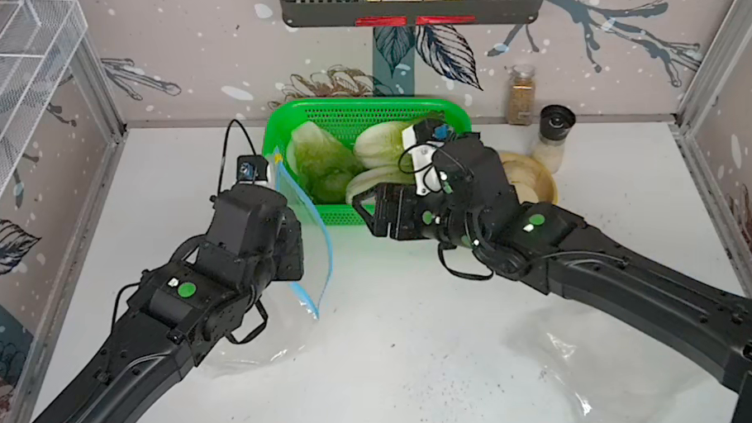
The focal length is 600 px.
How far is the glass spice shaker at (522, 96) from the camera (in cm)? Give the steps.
Endpoints: (522, 66), (522, 127)
Actual size ≈ 12.2 cm
Apparent size = 127 − 66 = 61 px
Distance = focal length × actual size ÷ apparent size = 600 × 12.2 ÷ 61 = 120.0 cm
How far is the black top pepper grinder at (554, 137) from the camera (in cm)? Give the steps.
Endpoints: (551, 171), (558, 103)
Actual size ≈ 12.6 cm
Apparent size = √((558 − 551)² + (171 − 103)²) = 68 px
Distance = focal length × actual size ÷ apparent size = 600 × 12.6 ÷ 68 = 111.2 cm
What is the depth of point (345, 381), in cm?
88.9
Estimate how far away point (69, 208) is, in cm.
115.6
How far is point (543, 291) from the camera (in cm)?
59.0
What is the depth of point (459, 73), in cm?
122.4
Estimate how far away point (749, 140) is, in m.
1.116
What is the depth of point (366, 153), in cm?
110.6
